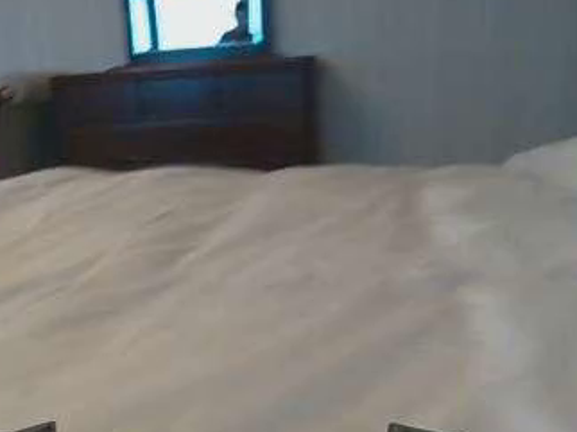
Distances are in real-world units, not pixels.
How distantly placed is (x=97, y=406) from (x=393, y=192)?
80.0 cm

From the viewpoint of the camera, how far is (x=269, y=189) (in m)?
1.241

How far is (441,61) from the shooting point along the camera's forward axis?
11.120 feet

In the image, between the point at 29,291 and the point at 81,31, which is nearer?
the point at 29,291

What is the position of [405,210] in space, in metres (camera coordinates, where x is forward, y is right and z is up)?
(1.012, 0.159, 0.005)

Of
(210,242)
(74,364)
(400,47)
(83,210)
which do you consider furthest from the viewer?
(400,47)

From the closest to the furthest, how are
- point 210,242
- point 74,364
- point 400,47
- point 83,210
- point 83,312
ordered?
point 74,364 → point 83,312 → point 210,242 → point 83,210 → point 400,47

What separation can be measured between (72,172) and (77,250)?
0.755m

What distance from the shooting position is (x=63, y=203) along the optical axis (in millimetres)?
1206

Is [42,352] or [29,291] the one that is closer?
[42,352]

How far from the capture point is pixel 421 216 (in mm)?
979

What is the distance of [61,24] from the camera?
3485 millimetres

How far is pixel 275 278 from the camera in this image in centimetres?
69.2

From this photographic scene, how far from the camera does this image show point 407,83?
3.421 meters

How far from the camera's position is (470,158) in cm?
345.5

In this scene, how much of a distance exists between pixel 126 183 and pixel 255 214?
396mm

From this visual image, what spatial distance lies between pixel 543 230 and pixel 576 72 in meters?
2.809

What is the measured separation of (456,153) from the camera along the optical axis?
11.301ft

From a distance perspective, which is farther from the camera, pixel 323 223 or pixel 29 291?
pixel 323 223

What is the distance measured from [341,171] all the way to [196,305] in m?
0.851

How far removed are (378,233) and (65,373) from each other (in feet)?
1.552

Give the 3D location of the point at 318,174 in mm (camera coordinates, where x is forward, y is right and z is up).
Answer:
(1383, 53, 76)

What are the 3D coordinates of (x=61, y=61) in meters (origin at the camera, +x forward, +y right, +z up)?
(3.524, -1.153, 0.785)
